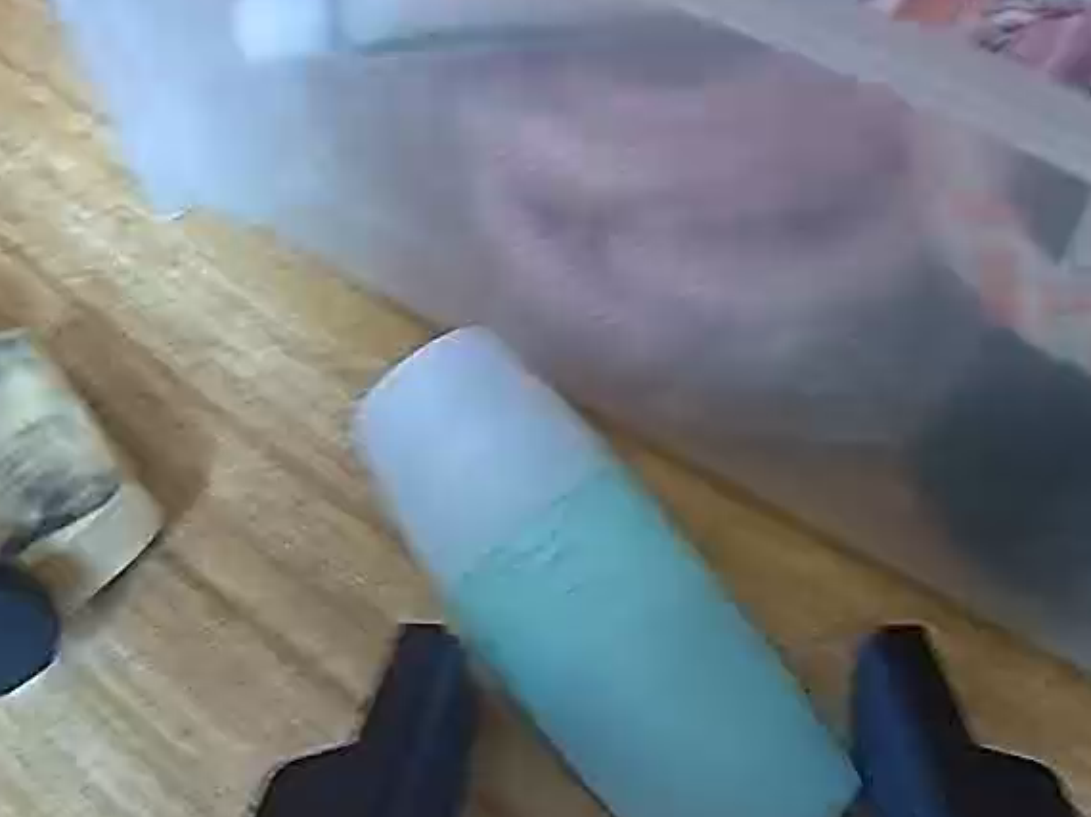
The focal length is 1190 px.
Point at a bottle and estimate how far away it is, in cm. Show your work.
Position in the image: (573, 584)
Endpoints: (506, 688), (683, 540)
Size in the image = √((683 - 506)² + (688 - 540)²) = 231 px
Physical size ≈ 2.4 cm
Distance from the camera = focal length × physical size / size in the image = 1190 × 2.4 / 231 = 12.4 cm
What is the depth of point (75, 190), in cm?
17.6
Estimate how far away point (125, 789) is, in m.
0.120
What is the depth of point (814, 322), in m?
0.107
